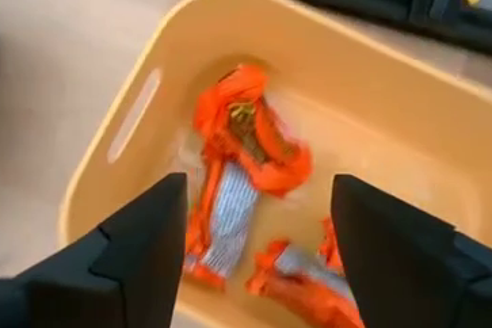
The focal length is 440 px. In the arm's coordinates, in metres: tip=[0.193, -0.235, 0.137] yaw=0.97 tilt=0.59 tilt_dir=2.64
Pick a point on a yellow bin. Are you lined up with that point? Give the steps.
Yellow bin: at (479, 160)
Spot straight below the gripper: (256, 198)
Error right in the image ≈ 0.114 m
Error up in the image ≈ 0.019 m
Image right, in the arm's axes = (cos(yaw), sin(yaw)) = (cos(0.97), sin(0.97)) = (0.565, 0.825)
Image up, in the arm's axes = (-sin(yaw), cos(yaw)) = (-0.825, 0.565)
Move = error right × image right + error up × image up = 0.114 × (0.565, 0.825) + 0.019 × (-0.825, 0.565) = (0.049, 0.105) m
Target = tip + move = (0.193, -0.235) + (0.049, 0.105) = (0.242, -0.130) m
Distance to move = √(0.049² + 0.105²) = 0.116 m
Lined up (within 0.02 m)? 0.116 ≥ 0.02, so no
